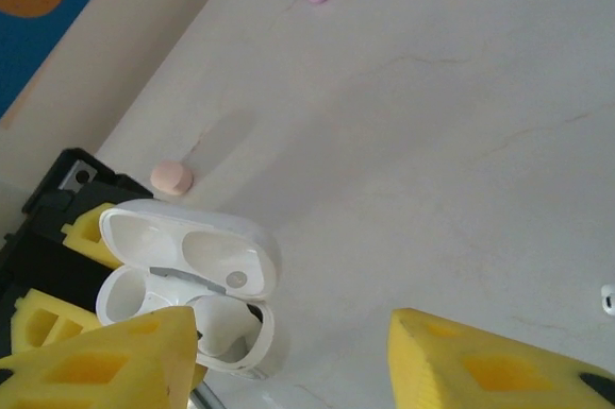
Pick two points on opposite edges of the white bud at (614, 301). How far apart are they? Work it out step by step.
True size ~ 2.2 cm
Edge pixels: (614, 285), (614, 317)
Size in pixels = 317 - 285 = 32 px
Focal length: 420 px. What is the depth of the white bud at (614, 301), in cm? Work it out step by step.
Distance from the camera = focal length * true size / size in pixels = 420 * 2.2 / 32 = 28.9 cm
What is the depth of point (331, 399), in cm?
35.7
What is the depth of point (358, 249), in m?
0.401
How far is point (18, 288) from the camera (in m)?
0.145
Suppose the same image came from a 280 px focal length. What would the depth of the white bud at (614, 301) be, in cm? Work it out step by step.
Distance from the camera = focal length * true size / size in pixels = 280 * 2.2 / 32 = 19.2 cm
